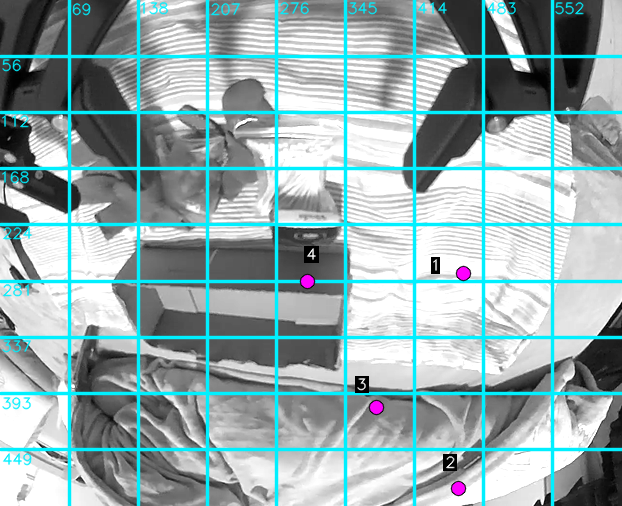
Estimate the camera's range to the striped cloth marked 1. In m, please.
0.311 metres
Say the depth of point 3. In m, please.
0.492 metres
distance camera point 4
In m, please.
0.268 metres
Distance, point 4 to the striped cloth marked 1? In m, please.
0.185 metres
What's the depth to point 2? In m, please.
0.409 metres
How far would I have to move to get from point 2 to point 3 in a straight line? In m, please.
0.276 metres
